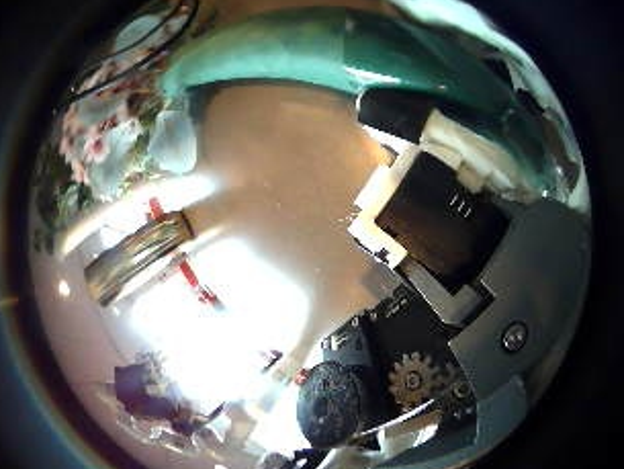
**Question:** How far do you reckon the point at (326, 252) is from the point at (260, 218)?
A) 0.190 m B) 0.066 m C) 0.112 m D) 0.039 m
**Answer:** B

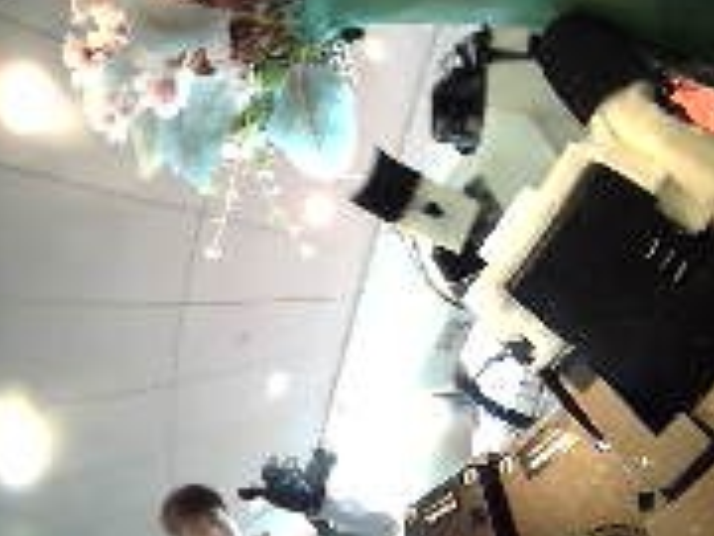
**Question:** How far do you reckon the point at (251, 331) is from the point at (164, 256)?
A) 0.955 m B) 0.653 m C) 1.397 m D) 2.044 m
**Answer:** A

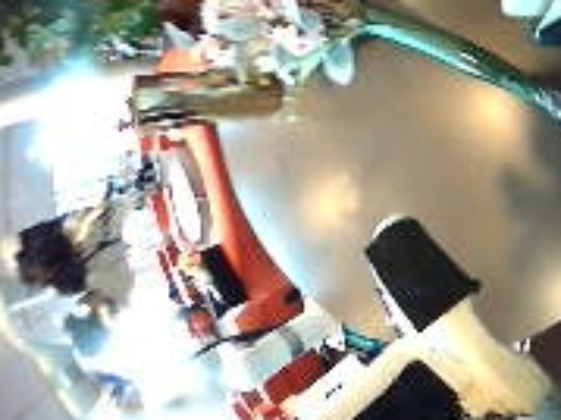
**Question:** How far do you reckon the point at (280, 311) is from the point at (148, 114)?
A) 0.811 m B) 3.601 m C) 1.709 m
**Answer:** C

